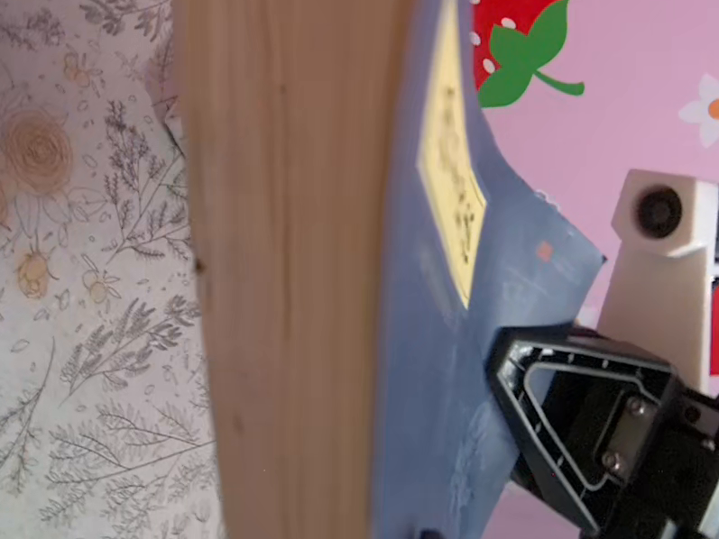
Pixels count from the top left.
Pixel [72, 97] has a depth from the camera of 314 mm.
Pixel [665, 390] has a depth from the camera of 226 mm.
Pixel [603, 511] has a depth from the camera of 226 mm.
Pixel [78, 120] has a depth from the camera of 317 mm.
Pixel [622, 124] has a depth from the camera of 599 mm.
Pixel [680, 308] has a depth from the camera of 252 mm.
